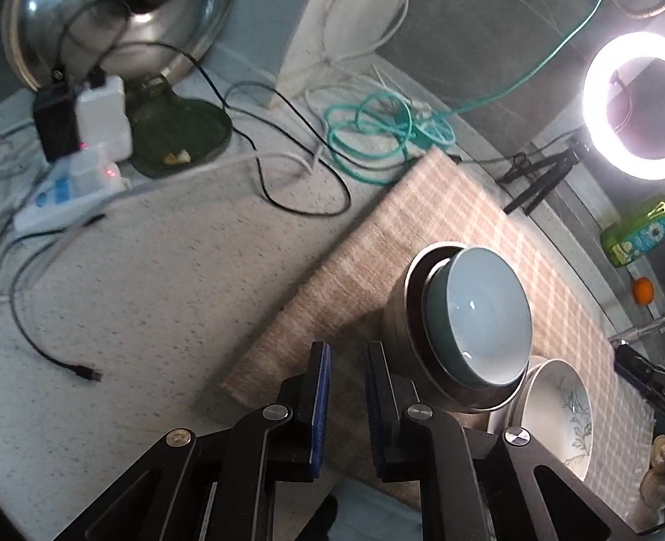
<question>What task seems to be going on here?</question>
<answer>Possibly picking up or stacking bowls</answer>
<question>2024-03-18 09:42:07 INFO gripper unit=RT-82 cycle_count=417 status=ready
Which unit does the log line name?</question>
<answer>RT-82</answer>
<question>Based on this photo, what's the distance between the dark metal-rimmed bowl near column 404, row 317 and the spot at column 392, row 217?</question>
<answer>approx. 0.163 m</answer>
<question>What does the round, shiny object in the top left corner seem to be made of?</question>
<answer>It seems to be made of shiny metal, perhaps stainless steel.</answer>
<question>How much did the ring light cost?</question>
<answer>The photo can't show what the ring light cost, so I can't tell.</answer>
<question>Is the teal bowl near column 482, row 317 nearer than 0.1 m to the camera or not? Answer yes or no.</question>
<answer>no</answer>
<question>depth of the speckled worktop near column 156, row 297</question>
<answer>approx. 0.244 m</answer>
